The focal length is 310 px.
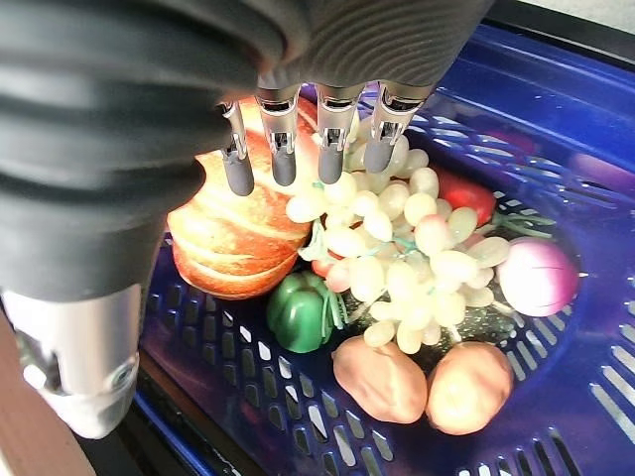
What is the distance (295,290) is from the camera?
305 mm

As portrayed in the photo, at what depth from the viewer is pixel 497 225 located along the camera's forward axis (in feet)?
0.906

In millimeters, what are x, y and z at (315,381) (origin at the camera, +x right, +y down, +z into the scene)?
(12, 125, 304)

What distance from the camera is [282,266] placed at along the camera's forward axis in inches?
10.73

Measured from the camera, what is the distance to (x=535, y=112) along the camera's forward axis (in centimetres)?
14.2

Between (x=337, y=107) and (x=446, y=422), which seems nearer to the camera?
(x=337, y=107)

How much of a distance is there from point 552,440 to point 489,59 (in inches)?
10.91

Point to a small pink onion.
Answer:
[539,278]

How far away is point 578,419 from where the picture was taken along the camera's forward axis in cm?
23.5

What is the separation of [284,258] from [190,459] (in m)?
0.158

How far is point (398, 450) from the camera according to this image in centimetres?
27.4

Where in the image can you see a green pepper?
(301,311)

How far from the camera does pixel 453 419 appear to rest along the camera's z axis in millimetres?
276

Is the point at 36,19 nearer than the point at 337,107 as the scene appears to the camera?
Yes

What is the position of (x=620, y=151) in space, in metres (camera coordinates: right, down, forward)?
(0.135, -0.043, 0.131)

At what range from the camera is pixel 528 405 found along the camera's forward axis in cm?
26.8

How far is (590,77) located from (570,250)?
0.189 metres

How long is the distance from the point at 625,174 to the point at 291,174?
0.510 ft

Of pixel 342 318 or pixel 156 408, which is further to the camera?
pixel 342 318
